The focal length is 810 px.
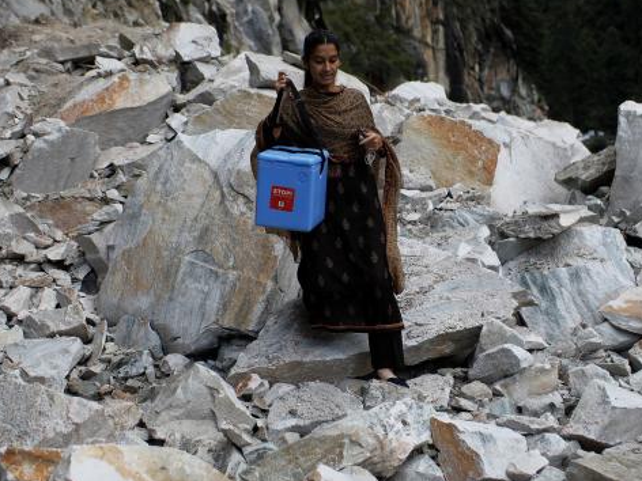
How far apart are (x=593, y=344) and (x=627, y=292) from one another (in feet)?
1.49

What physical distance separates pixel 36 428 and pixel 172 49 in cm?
531

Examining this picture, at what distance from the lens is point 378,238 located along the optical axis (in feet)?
11.6

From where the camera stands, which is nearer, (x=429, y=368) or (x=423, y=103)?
(x=429, y=368)

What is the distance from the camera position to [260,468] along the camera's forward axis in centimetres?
282

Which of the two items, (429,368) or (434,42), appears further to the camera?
(434,42)

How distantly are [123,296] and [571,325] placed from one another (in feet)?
7.62

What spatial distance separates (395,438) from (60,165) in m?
3.72

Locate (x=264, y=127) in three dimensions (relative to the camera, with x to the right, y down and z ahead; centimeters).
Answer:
(-24, -49, 348)

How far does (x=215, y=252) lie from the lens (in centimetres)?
418

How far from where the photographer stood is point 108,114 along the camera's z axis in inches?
244

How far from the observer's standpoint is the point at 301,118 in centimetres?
344

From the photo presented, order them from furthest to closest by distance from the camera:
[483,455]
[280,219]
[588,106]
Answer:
[588,106] → [280,219] → [483,455]

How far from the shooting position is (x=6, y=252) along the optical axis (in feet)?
16.0

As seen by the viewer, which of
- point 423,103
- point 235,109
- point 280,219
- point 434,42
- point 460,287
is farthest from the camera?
point 434,42

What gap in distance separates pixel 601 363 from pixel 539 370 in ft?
1.28

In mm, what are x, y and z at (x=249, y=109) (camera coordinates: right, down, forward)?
(-537, -988, 6042)

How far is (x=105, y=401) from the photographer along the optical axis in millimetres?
3569

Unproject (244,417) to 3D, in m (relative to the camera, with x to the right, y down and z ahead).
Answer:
(-0.31, 0.71, 3.24)

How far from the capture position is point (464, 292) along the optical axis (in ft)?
12.8

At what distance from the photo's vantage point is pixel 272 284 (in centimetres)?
406

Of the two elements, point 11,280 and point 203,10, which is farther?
point 203,10

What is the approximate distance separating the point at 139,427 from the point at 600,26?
210 feet
